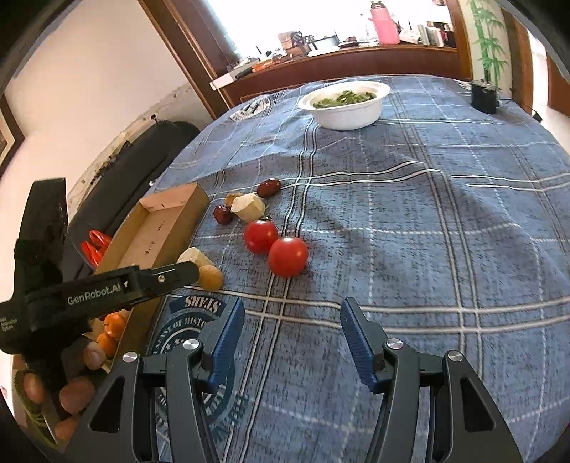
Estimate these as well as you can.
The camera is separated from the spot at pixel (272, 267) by 18.1 centimeters.
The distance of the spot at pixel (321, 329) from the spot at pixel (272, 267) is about 6.4 centimeters.
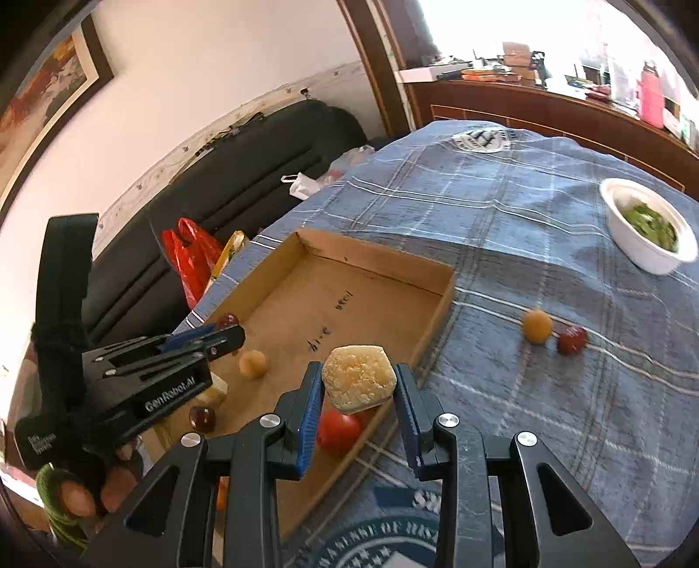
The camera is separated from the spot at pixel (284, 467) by 6.2 centimeters.
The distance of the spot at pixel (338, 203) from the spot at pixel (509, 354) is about 30.5 centimeters.
